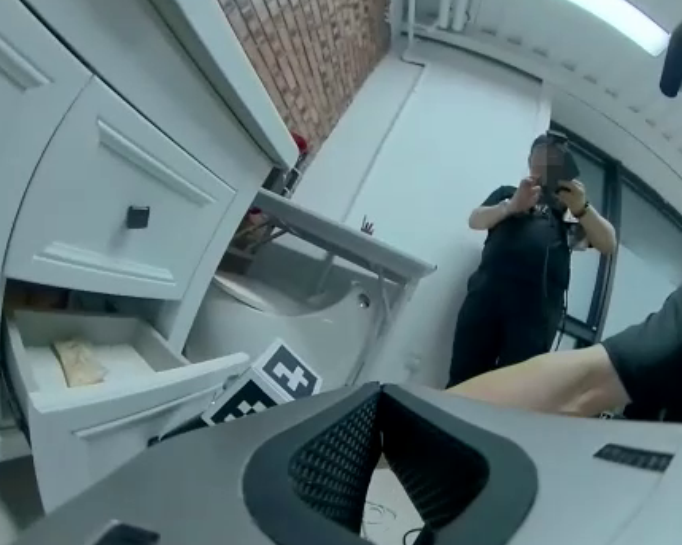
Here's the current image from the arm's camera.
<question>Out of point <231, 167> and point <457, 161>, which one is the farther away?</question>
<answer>I think point <457, 161>.</answer>
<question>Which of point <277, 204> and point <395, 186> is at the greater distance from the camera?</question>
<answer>I think point <395, 186>.</answer>
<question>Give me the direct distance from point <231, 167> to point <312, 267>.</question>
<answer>Straight line: 34.3 inches.</answer>
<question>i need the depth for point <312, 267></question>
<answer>Maybe 48.6 inches.</answer>
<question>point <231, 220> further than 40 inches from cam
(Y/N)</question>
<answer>N.</answer>
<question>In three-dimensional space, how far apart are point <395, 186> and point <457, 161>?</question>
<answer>Approximately 16.7 inches.</answer>
